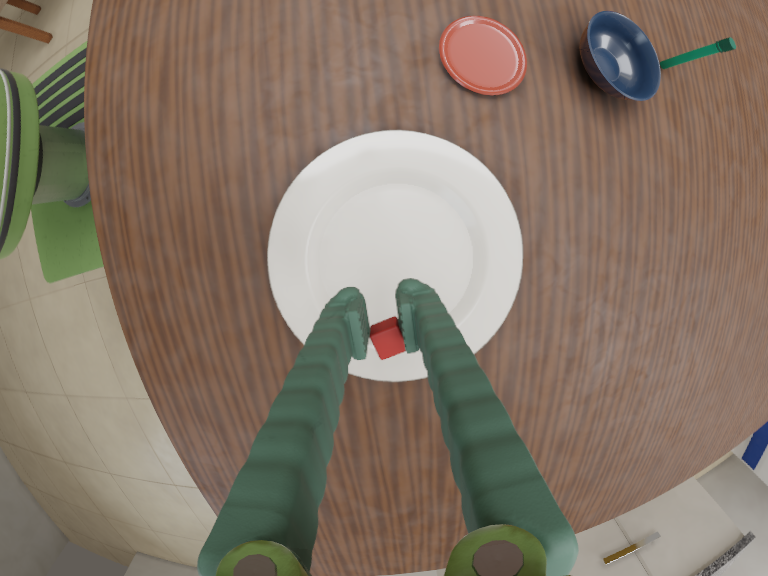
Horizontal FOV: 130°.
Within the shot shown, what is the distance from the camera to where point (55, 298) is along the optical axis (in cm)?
112.5

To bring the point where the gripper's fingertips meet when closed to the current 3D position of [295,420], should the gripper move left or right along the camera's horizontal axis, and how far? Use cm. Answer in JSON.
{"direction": "left", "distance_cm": 2.8}

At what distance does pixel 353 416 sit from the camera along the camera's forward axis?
1.298 feet

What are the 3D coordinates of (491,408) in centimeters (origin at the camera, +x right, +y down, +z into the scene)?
(3.2, 3.6, 9.3)

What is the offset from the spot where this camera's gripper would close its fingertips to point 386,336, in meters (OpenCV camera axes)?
(0.003, 0.015, -0.008)

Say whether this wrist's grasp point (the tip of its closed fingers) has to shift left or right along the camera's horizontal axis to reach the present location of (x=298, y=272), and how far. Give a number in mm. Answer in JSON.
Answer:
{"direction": "left", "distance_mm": 84}

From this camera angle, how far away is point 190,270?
0.34 metres

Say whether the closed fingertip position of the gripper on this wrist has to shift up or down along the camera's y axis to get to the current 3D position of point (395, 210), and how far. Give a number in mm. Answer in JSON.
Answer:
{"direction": "up", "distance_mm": 94}

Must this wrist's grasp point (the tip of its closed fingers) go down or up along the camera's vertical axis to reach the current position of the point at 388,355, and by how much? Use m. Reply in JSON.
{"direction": "down", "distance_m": 0.029}

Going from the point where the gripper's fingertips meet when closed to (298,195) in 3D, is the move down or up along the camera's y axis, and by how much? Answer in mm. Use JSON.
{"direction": "up", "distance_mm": 106}

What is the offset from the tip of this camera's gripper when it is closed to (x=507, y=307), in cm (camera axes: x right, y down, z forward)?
(13.2, 0.3, 10.9)

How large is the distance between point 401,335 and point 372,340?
0.02 m

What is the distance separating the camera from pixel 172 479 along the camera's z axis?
4.649 ft

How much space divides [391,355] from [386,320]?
0.03 metres

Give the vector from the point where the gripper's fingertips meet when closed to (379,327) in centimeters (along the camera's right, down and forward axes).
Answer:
(-0.2, 1.0, -0.1)

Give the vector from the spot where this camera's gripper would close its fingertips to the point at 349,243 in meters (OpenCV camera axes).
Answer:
(-0.033, -0.062, 0.101)

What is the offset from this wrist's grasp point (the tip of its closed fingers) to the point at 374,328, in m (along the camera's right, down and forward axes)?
(-0.006, 0.011, 0.001)

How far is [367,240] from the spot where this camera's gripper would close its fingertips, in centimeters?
12.1

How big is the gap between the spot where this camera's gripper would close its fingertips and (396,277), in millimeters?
116
